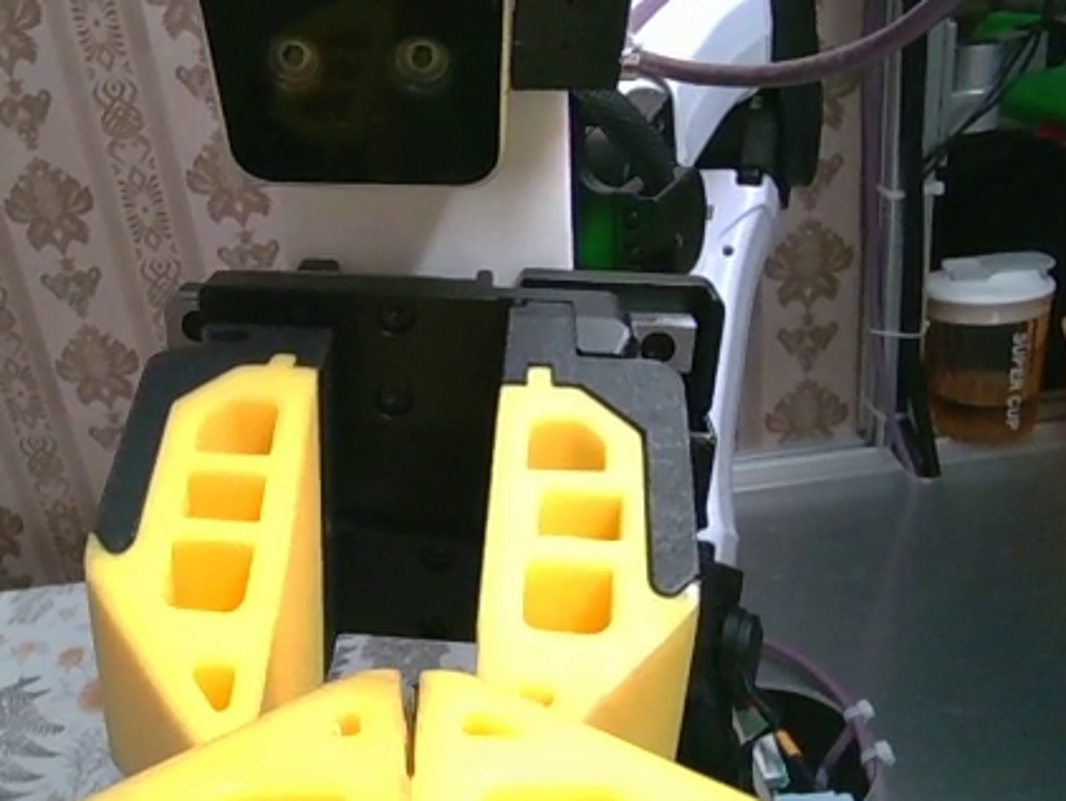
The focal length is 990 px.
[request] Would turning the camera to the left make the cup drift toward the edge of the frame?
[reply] Yes
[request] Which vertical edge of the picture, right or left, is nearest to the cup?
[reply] Right
